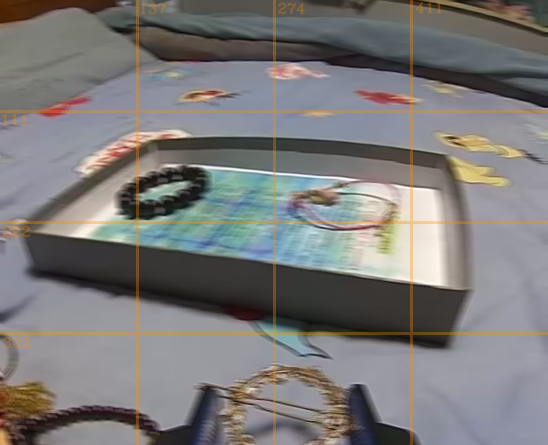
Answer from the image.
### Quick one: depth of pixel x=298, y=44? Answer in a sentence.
From the lens, pixel x=298, y=44 is about 1096mm away.

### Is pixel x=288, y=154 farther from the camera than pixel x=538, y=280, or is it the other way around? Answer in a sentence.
Between pixel x=288, y=154 and pixel x=538, y=280, the one lying at greater depth is pixel x=288, y=154.

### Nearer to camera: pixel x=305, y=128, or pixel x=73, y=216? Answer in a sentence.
Measured from the camera, the closer of pixel x=305, y=128 and pixel x=73, y=216 is pixel x=73, y=216.

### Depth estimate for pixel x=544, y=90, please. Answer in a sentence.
Pixel x=544, y=90 lies at roughly 872mm from the camera.

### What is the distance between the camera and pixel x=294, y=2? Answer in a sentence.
The distance between the lens and pixel x=294, y=2 is 2082mm.

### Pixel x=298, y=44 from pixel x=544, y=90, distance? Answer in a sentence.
A string stretched from pixel x=298, y=44 to pixel x=544, y=90 would measure 717mm.

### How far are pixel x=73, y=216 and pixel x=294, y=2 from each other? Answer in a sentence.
A straight line from pixel x=73, y=216 to pixel x=294, y=2 would be 2228mm long.

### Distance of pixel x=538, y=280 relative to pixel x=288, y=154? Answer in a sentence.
Taking depth into account, pixel x=288, y=154 and pixel x=538, y=280 are 236mm apart.

